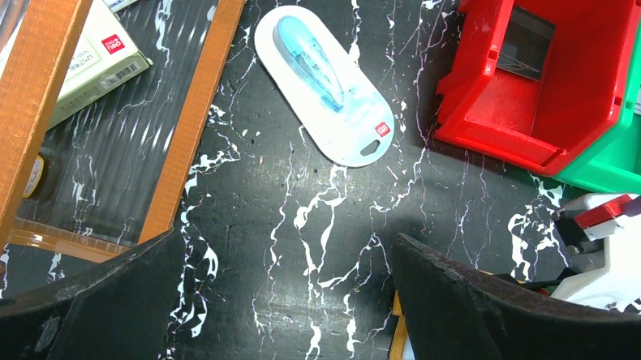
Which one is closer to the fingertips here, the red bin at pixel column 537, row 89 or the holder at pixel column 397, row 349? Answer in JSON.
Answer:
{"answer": "holder"}
